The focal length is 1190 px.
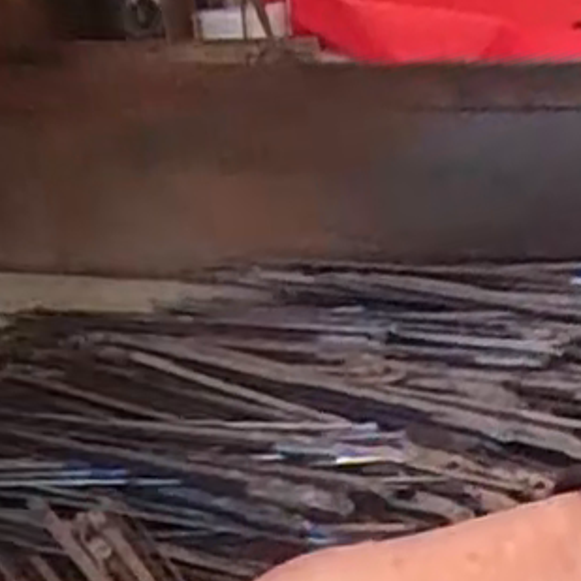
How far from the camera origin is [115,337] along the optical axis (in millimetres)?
500

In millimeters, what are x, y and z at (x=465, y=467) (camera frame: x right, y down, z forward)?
(58, 59, 399)

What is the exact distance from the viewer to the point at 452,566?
0.852 ft

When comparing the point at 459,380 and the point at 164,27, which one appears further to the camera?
the point at 164,27

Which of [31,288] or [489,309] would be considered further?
[31,288]

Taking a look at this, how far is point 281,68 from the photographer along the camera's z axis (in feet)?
1.96

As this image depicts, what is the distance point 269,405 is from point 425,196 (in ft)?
0.62

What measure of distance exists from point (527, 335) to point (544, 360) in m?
0.02

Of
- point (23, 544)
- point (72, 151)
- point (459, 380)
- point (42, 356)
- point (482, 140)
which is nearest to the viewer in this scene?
point (23, 544)

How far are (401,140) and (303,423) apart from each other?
0.21 m

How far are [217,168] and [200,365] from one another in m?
0.18

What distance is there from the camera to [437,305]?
52.5cm

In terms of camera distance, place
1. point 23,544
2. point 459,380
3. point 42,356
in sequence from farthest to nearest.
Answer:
point 42,356, point 459,380, point 23,544

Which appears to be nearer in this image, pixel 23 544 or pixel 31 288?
pixel 23 544

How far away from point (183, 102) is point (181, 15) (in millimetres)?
92

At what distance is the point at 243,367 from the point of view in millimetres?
469

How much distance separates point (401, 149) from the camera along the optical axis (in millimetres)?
584

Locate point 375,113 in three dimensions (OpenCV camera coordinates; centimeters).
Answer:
(4.1, -8.5, 58.3)

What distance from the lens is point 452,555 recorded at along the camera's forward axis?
26.4 centimetres

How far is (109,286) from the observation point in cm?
64.0

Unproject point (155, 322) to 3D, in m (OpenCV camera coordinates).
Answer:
(-0.060, 0.014, 0.522)

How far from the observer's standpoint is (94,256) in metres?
0.65

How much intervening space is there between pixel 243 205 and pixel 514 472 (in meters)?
0.27
